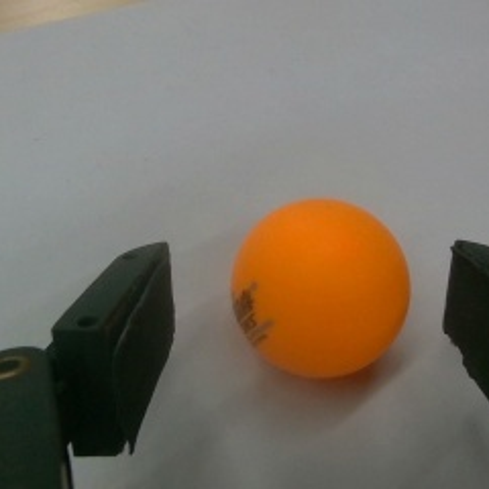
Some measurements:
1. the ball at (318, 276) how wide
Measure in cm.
Edge to edge, the ball at (318, 276) spans 3.7 cm.
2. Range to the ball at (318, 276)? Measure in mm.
Relative to the camera, the ball at (318, 276) sits at a depth of 86 mm.
